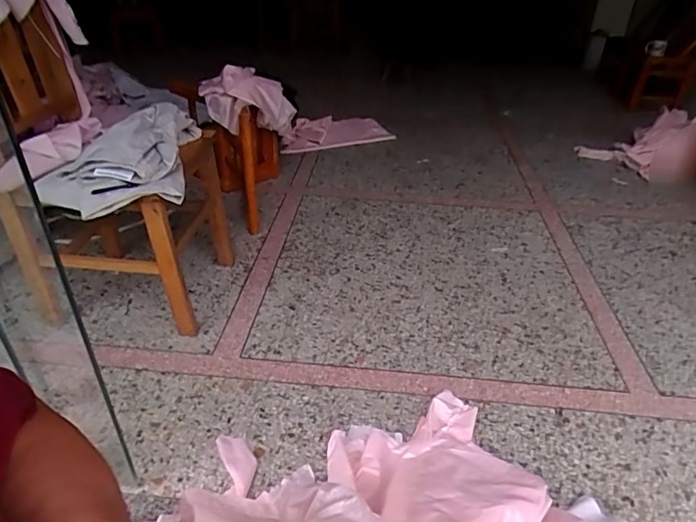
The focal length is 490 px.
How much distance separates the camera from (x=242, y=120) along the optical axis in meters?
1.479

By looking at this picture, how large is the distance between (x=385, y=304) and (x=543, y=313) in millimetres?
425

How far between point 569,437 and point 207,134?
1093 millimetres

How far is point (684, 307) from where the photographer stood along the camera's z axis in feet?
4.340

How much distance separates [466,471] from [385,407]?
0.240 m

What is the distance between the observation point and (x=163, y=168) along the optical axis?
104.5 centimetres

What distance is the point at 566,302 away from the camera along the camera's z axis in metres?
1.340

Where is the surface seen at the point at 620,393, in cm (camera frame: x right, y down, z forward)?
(61.3, 29.7, 109.4)

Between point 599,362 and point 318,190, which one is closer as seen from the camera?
point 599,362

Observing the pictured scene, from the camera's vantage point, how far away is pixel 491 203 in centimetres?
178.1

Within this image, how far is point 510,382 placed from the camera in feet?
3.683

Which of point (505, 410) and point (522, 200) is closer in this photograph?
point (505, 410)

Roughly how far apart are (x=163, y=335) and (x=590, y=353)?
3.457 feet

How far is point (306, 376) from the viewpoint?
1.111 m

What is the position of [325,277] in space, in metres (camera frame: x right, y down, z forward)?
(-0.067, 0.048, 1.418)

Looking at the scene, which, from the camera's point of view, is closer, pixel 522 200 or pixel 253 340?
pixel 253 340

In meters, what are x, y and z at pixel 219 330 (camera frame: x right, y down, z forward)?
(-0.327, 0.177, 1.241)

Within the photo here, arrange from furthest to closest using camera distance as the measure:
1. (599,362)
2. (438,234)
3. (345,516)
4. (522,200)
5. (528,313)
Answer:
(522,200)
(438,234)
(528,313)
(599,362)
(345,516)

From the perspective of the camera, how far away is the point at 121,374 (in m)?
1.107

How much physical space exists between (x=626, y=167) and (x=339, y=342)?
149.4 centimetres

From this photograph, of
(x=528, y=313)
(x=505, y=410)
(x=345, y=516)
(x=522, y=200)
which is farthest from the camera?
(x=522, y=200)

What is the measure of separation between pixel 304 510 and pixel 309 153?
72.87 inches

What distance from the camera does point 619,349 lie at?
1.202 m
